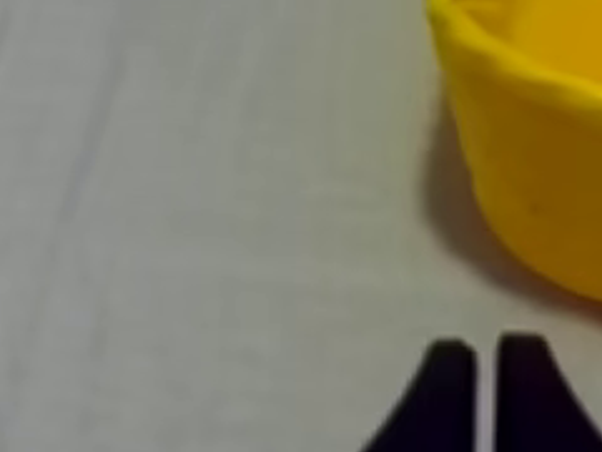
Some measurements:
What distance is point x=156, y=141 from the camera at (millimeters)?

The camera is 363 millimeters from point x=156, y=141.

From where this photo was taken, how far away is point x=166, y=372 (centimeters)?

It's about 30.3 centimeters away.

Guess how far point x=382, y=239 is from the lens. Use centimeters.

That's 33.4 centimeters.

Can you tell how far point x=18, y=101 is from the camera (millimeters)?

379 millimeters from the camera.

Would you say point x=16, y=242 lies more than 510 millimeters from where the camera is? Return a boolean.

false

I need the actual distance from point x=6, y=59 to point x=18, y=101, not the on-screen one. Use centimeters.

About 2.8 centimeters, straight-line.

